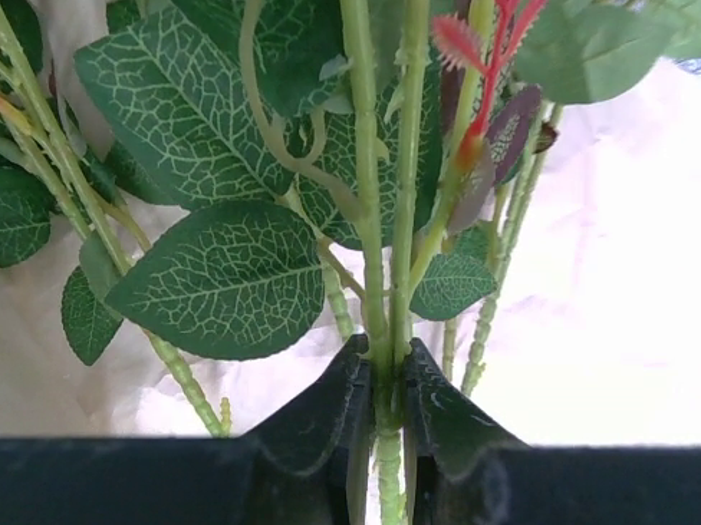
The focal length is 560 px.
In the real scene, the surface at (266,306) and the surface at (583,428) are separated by 23 cm, point to point.
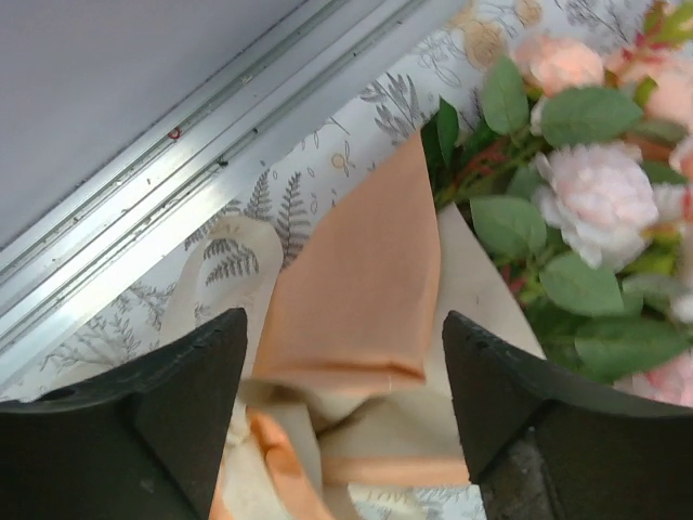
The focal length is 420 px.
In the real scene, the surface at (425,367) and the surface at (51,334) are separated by 23 cm, point to point.
